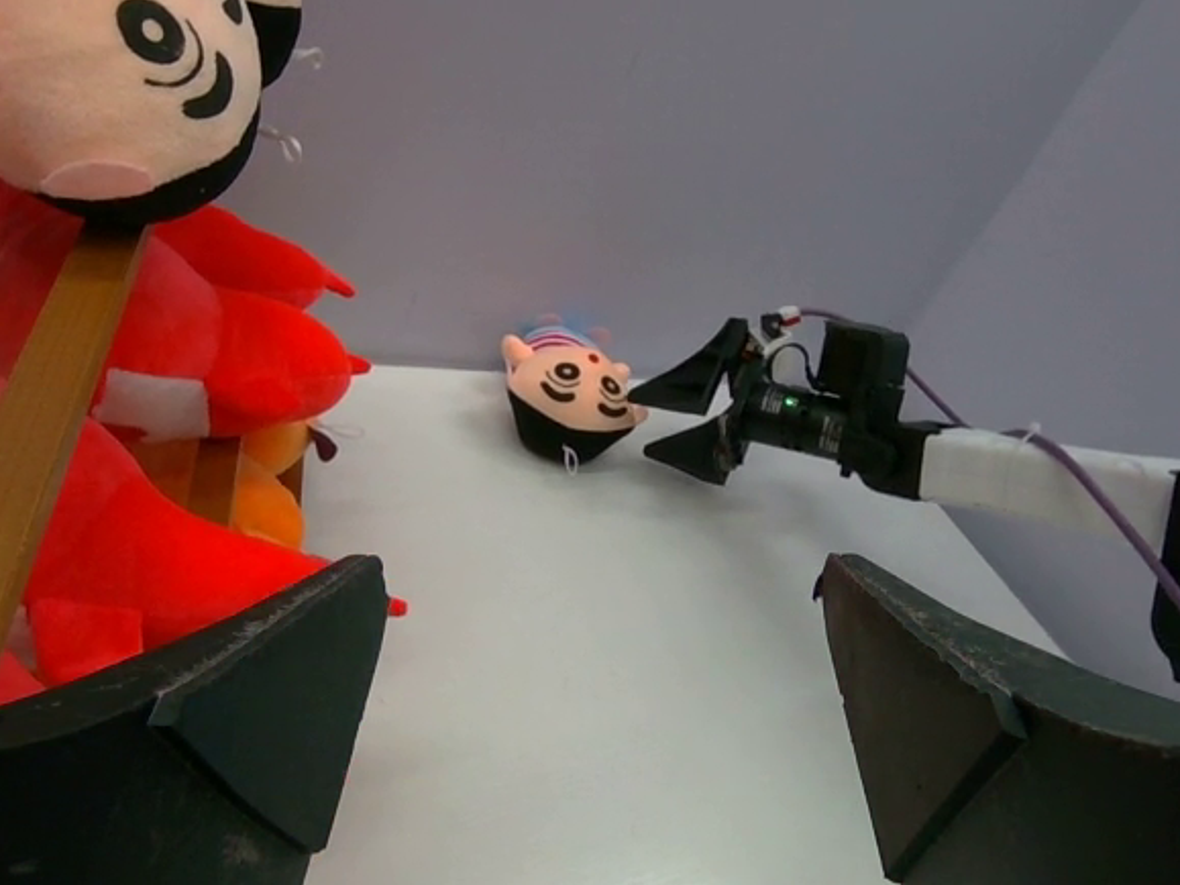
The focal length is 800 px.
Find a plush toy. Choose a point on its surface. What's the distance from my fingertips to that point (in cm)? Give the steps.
Where the fingertips would meet: pixel (601, 567), depth ~ 14.9 cm
Plush toy: pixel (567, 388), depth ~ 71.2 cm
Ahead = object depth - fingertip depth = 71.2 - 14.9 = 56.3 cm
Right of the fingertips ~ -5.2 cm
Down from the fingertips ~ -9.8 cm
Straight-line distance = sqrt(ahead**2 + right**2 + down**2) = sqrt(56.3**2 + (-5.2)**2 + (-9.8)**2) = 57.4 cm
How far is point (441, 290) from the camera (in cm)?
75.0
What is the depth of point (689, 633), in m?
0.667
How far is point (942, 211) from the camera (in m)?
0.933
